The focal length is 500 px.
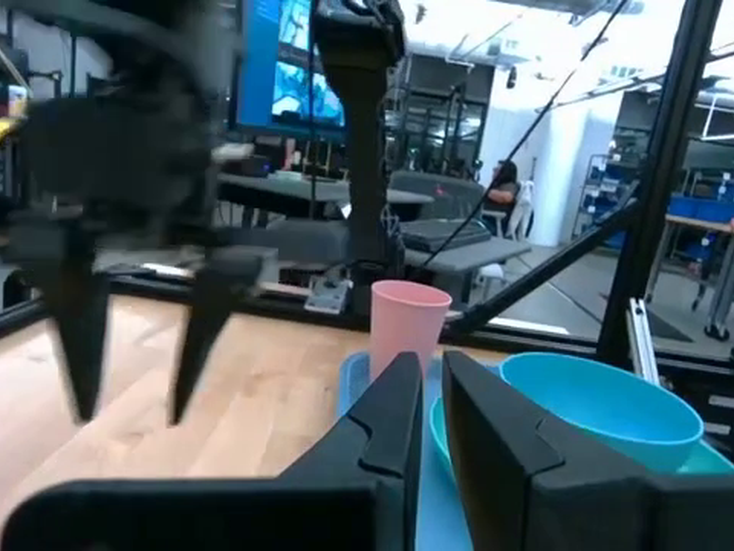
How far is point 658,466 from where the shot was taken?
1.055ft

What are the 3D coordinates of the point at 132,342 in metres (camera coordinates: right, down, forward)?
(-0.262, 0.074, 0.558)

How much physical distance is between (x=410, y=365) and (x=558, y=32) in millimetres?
5836

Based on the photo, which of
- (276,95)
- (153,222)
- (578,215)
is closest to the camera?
(153,222)

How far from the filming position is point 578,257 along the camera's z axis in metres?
0.670

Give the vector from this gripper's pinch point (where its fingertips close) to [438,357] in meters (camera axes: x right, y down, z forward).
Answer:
(0.075, 0.081, 0.501)

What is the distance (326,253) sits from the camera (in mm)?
227

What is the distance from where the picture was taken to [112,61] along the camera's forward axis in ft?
0.699

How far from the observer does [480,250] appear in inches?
46.06

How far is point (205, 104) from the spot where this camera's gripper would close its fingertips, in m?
0.183

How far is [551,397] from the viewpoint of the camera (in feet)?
1.489

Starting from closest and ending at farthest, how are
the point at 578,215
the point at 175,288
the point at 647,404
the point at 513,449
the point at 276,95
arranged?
the point at 513,449
the point at 647,404
the point at 175,288
the point at 276,95
the point at 578,215

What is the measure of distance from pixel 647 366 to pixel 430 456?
382mm

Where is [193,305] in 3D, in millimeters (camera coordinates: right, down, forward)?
(-77, 13, 223)

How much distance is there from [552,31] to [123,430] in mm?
5693

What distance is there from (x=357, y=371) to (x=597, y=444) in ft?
1.550

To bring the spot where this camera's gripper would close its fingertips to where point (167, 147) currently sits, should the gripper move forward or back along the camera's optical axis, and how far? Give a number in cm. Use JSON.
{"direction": "forward", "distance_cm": 6.2}

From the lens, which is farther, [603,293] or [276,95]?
[603,293]

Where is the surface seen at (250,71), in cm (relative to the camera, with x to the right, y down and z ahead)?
(-26.2, -45.9, 112.1)

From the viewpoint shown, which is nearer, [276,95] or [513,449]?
[513,449]

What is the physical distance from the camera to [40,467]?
338 millimetres

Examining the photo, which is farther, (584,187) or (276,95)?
(584,187)

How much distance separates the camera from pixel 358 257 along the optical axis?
683 mm

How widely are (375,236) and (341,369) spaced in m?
0.210

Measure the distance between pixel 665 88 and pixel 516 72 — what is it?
4929 millimetres

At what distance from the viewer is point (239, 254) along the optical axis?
230 millimetres

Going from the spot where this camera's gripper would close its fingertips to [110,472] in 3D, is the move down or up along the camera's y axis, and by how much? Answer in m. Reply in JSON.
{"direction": "down", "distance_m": 0.116}
